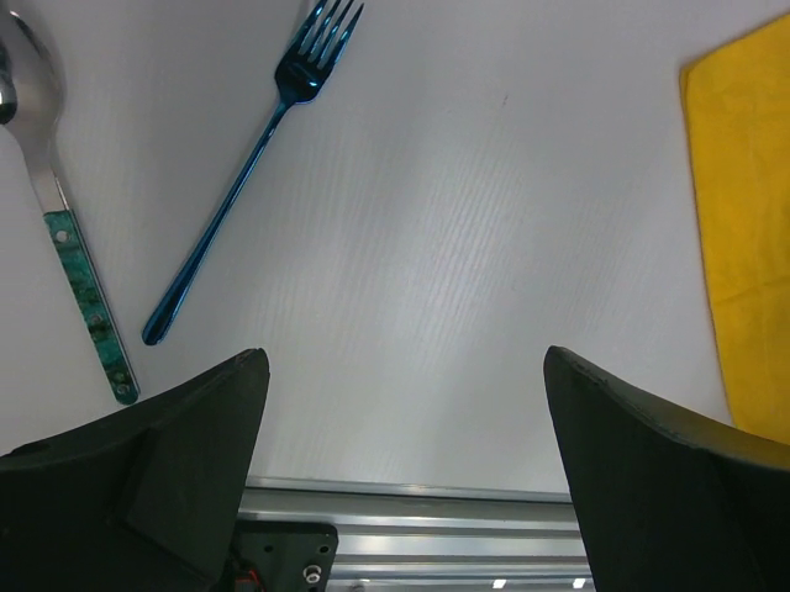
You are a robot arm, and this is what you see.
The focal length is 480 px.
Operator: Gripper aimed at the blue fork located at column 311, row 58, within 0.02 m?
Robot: no
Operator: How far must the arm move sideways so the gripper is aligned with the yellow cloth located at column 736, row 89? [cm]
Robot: 21.0 cm to the right.
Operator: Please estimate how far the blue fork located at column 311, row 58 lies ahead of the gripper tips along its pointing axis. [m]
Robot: The blue fork located at column 311, row 58: 0.166 m.
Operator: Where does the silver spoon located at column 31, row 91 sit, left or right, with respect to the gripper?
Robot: Left, that's it.
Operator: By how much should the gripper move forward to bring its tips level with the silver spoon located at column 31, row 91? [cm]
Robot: The silver spoon located at column 31, row 91: 12.3 cm.
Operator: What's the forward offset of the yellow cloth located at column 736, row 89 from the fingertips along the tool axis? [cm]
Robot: The yellow cloth located at column 736, row 89: 21.6 cm.
